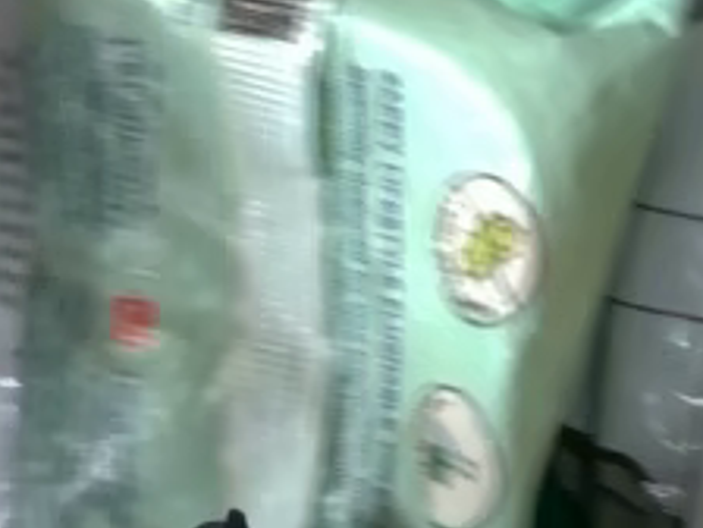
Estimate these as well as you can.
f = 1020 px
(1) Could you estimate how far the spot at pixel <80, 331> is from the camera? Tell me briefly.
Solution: Depth: 12.8 centimeters.
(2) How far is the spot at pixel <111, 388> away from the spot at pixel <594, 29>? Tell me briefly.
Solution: I get 7.2 centimeters.
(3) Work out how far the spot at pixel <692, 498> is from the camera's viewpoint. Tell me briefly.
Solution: Close to 9.3 centimeters.
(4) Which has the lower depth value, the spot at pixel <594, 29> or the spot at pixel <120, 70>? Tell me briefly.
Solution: The spot at pixel <594, 29>, by the look of it.
